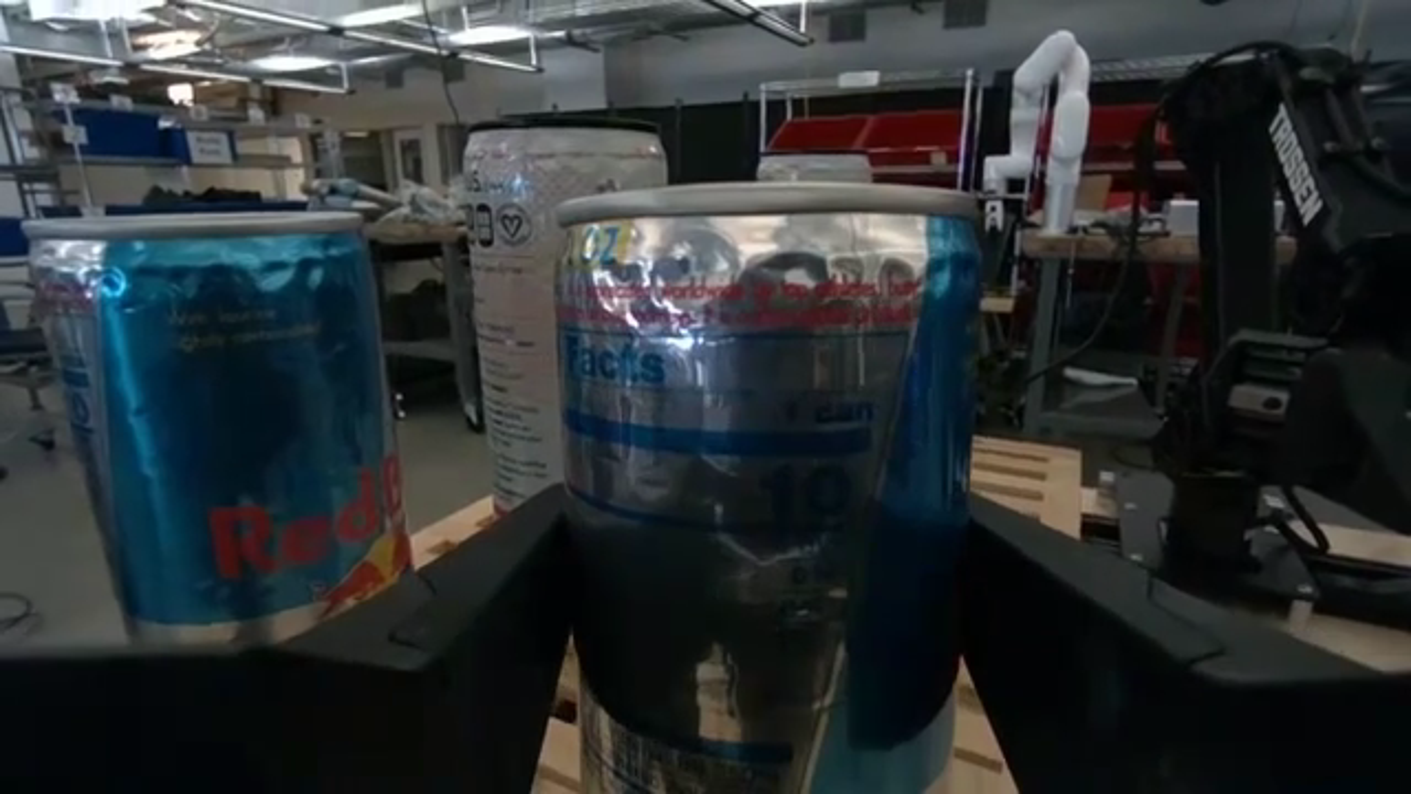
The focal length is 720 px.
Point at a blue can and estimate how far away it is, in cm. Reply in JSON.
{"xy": [208, 309], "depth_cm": 11.3}
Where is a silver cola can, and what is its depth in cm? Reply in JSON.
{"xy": [772, 298], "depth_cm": 7.2}
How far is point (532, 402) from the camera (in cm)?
19.6
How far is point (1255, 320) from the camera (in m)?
0.533
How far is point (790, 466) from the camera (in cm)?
7.5
